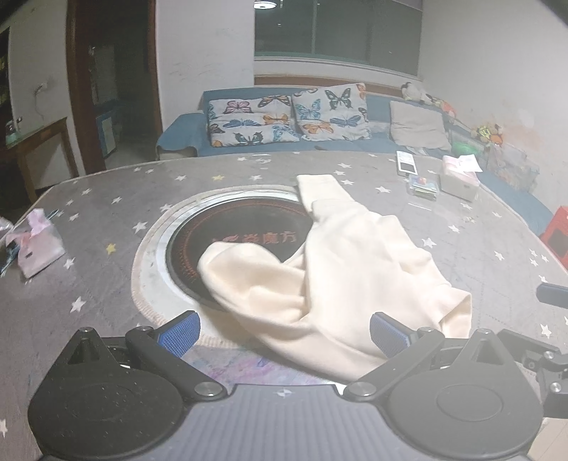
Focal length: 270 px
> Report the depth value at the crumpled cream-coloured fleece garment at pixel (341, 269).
27.5 cm
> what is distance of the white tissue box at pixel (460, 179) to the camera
46.8 cm
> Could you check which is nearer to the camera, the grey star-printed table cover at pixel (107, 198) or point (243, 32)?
The grey star-printed table cover at pixel (107, 198)
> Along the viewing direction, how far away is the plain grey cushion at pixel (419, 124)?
197.5 cm
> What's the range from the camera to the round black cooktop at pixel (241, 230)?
37.3 cm
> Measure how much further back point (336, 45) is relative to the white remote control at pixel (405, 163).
167.7 cm
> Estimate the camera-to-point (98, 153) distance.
205.9 cm
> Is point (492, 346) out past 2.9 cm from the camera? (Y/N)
Y
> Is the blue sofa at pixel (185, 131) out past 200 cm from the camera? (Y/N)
N
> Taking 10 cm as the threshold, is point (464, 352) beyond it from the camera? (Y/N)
N
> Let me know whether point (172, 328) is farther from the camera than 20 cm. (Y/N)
N
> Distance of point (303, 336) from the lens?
21.1 cm
